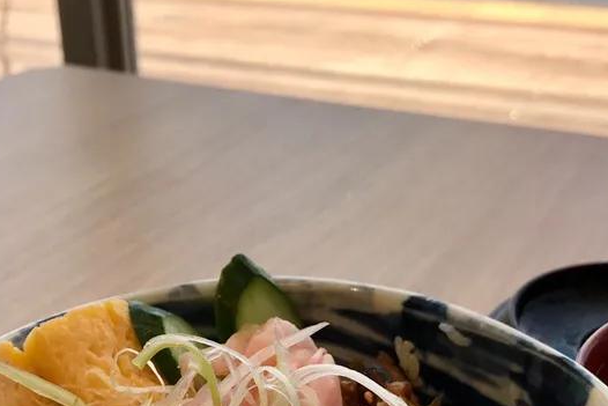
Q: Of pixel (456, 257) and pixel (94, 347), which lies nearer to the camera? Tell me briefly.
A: Pixel (94, 347) is closer to the camera.
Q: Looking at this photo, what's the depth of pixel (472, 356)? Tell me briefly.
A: Depth: 364 millimetres.
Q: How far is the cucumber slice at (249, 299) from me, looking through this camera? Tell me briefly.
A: Somewhere near 372 millimetres.
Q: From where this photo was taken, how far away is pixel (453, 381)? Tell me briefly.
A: Roughly 370 millimetres from the viewpoint.
